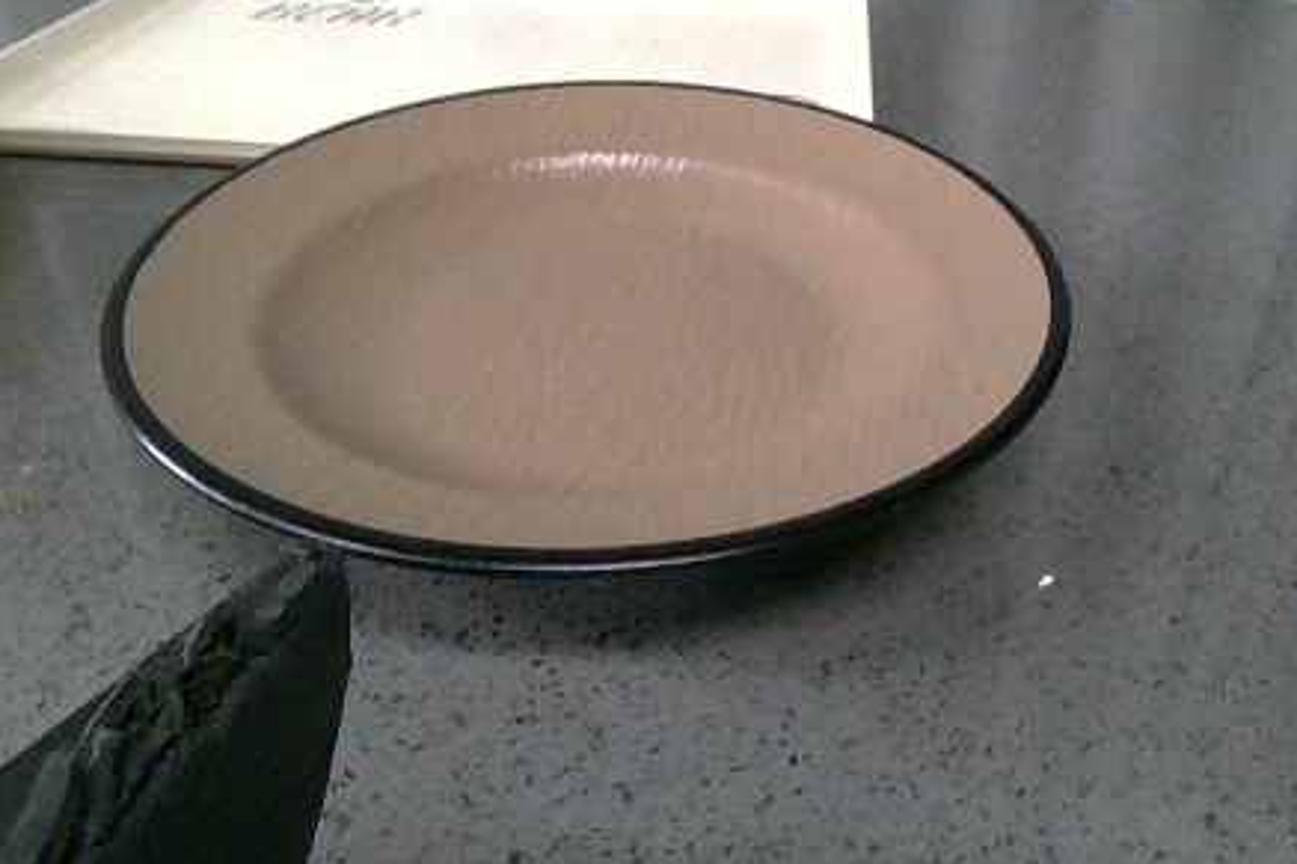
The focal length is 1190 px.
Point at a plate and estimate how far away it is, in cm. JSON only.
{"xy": [577, 328], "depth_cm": 30.9}
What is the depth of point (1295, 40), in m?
0.625
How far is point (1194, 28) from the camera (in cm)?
64.4
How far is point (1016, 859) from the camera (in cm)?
20.2
